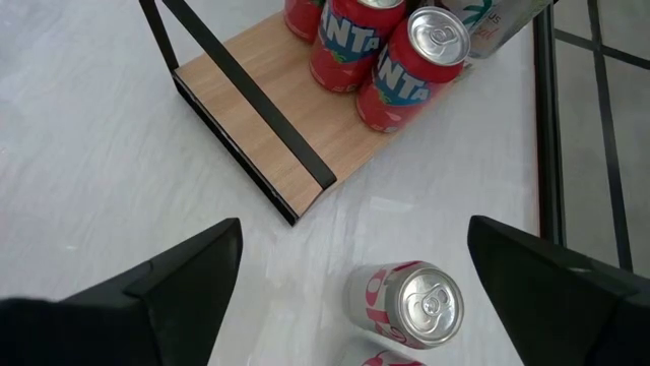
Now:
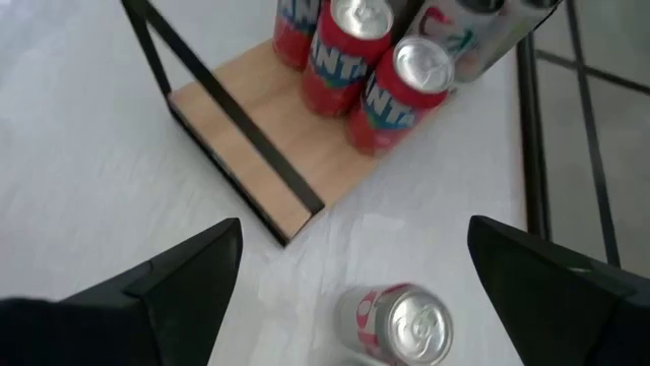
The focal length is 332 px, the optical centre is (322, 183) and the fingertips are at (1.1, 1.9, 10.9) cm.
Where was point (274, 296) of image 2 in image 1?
[282, 275]
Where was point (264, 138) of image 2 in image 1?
[275, 113]
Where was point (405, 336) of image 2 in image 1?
[415, 313]
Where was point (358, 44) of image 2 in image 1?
[370, 14]
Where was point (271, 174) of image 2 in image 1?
[281, 150]
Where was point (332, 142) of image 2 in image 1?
[342, 119]
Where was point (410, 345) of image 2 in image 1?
[421, 321]
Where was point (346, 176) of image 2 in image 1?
[357, 153]
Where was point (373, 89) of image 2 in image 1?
[385, 64]
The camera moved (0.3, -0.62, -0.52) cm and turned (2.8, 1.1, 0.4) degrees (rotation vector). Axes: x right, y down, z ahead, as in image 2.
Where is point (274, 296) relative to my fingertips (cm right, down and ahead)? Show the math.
Match in image 1: (282, 275)
Lens distortion: small
Without the rotation = (282, 275) rotated by (-2.8, -1.1, -0.4) degrees = (276, 293)
Shift in y = 293 - 296 = -3 px, too small to triangulate
Estimated depth ~ 34.3 cm
Right of the camera = (x - centre x) * depth / focal length = (274 - 322) * 34.3 / 332 = -5.0 cm
Down from the camera = (y - centre y) * depth / focal length = (296 - 183) * 34.3 / 332 = 11.7 cm
Offset = (right, down, depth) - fingertips = (-5.0, 11.7, 34.3) - (1.1, 1.9, 10.9) = (-6.1, 9.8, 23.4) cm
Between the fingers? no
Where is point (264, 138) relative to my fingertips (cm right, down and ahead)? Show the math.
Match in image 1: (275, 113)
Lens distortion: small
Without the rotation = (275, 113) rotated by (-2.8, -1.1, -0.4) degrees = (269, 130)
Shift in y = 130 - 138 = -8 px, too small to triangulate
Estimated depth ~ 21.1 cm
Right of the camera = (x - centre x) * depth / focal length = (264 - 322) * 21.1 / 332 = -3.7 cm
Down from the camera = (y - centre y) * depth / focal length = (138 - 183) * 21.1 / 332 = -2.9 cm
Offset = (right, down, depth) - fingertips = (-3.7, -2.9, 21.1) - (1.1, 1.9, 10.9) = (-4.8, -4.8, 10.2) cm
Between the fingers? no
